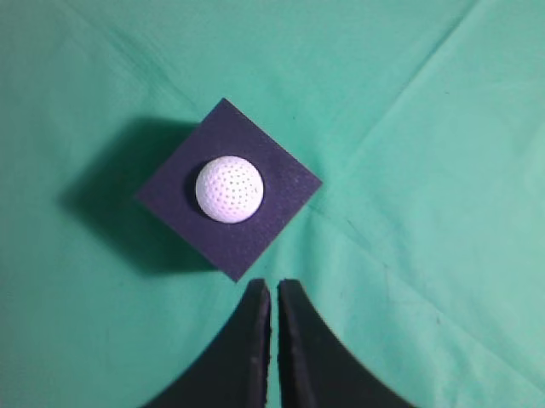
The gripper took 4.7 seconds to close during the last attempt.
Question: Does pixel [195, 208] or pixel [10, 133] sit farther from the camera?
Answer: Pixel [10, 133]

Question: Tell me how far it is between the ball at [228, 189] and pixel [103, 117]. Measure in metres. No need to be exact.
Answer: 0.16 m

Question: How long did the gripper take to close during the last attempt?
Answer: 4.7 seconds

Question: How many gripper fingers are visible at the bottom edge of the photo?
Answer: Two fingers

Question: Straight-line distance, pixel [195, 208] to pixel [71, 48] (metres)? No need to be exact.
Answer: 0.20 m

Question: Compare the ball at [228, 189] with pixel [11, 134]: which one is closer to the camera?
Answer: The ball at [228, 189]

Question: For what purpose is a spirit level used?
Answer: A spirit level is used to check whether a surface is perfectly horizontal or vertical.

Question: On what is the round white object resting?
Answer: The round white object is resting on top of a dark, square block.

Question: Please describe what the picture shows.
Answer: The picture shows a white, dimpled ball on a dark, square block set on green fabric, with the dark fingers of a gripper at the bottom edge.

